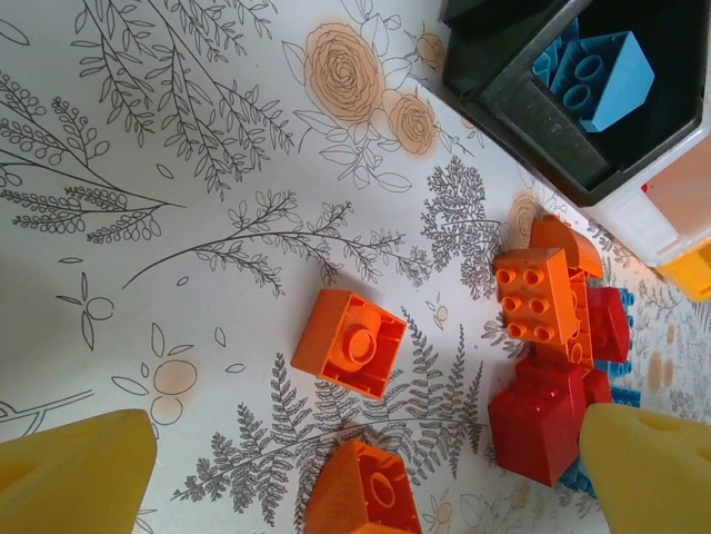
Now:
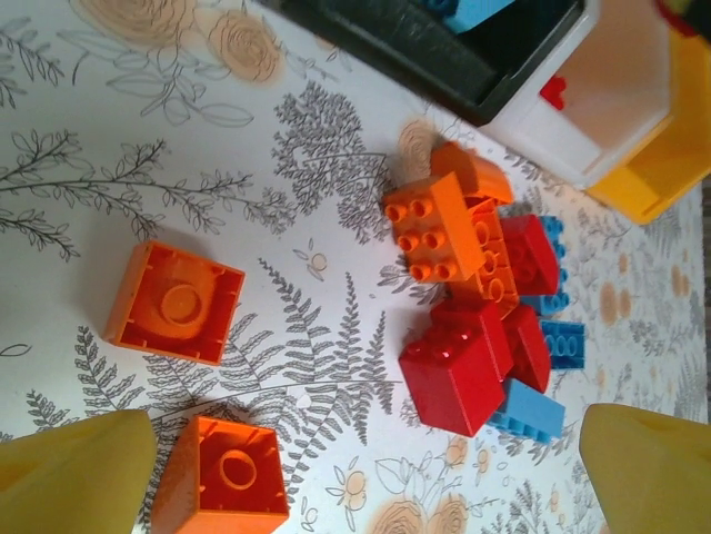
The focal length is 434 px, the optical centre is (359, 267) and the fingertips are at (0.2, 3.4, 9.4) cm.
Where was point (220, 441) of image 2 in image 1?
[367, 463]
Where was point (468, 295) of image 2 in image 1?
[555, 356]
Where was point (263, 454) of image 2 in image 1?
[395, 478]
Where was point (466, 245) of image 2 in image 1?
[565, 313]
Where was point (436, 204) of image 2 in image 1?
[548, 276]
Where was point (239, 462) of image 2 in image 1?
[381, 483]
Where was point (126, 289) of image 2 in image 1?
[317, 327]
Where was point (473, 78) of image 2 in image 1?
[590, 168]
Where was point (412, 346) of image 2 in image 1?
[502, 395]
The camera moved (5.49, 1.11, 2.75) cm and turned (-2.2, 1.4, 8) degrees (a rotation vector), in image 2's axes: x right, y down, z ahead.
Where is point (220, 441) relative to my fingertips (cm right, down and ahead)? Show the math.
Same point in image 1: (367, 463)
Lens distortion: small
Without the rotation = (367, 463) rotated by (2.2, -1.4, -8) degrees = (382, 441)
Disparity in x = 382 - 220 = 162 px
Pixels from centre = 382 - 359 = 23 px
Depth = (focal length × move right - pixels from centre × move ahead) / disparity = (434 × 5.49 - 23 × 2.75) / 162 = (2382.66 - 63.25) / 162 = 2319.41 / 162 = 14.3 cm
Right of the camera = (x - centre x) × depth / focal length = (220 - 359) × 14.3 / 434 = -4.6 cm
Down from the camera = (y - centre y) × depth / focal length = (441 - 267) × 14.3 / 434 = 5.7 cm
Offset = (right, down, depth) - fingertips = (-4.6, 5.7, 14.3) - (0.2, 3.4, 9.4) = (-4.8, 2.3, 4.9) cm
Between the fingers? no
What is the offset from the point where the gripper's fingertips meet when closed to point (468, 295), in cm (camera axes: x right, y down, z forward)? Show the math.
Same point in image 1: (555, 356)
Lens distortion: small
Without the rotation = (555, 356) rotated by (2.2, -1.4, -8) degrees = (550, 311)
Disparity in x = 550 - 468 = 82 px
Pixels from centre = 550 - 359 = 191 px
Depth = (focal length × move right - pixels from centre × move ahead) / disparity = (434 × 5.49 - 191 × 2.75) / 82 = (2382.66 - 525.25) / 82 = 1857.41 / 82 = 22.7 cm
Right of the camera = (x - centre x) × depth / focal length = (468 - 359) × 22.7 / 434 = 5.7 cm
Down from the camera = (y - centre y) × depth / focal length = (295 - 267) × 22.7 / 434 = 1.5 cm
Offset = (right, down, depth) - fingertips = (5.7, 1.5, 22.7) - (0.2, 3.4, 9.4) = (5.5, -1.9, 13.3) cm
Between the fingers? no
